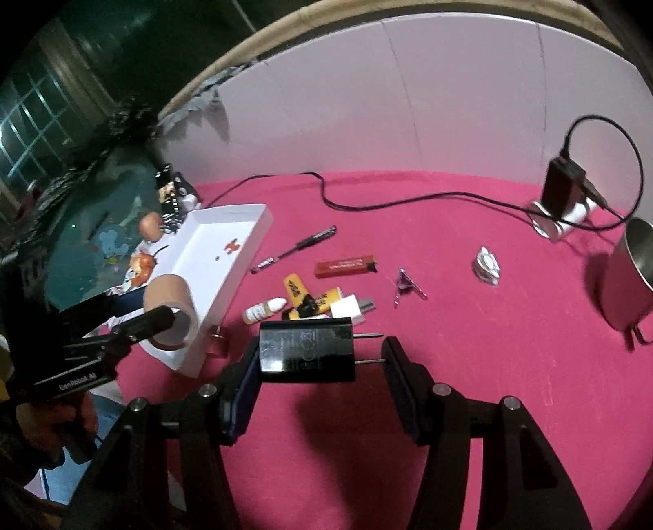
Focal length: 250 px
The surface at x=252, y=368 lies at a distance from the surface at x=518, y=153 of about 0.391 metres.
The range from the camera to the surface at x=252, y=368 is 0.091 metres.
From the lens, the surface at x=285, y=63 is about 0.280 metres away.
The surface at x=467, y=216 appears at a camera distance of 0.282 metres.
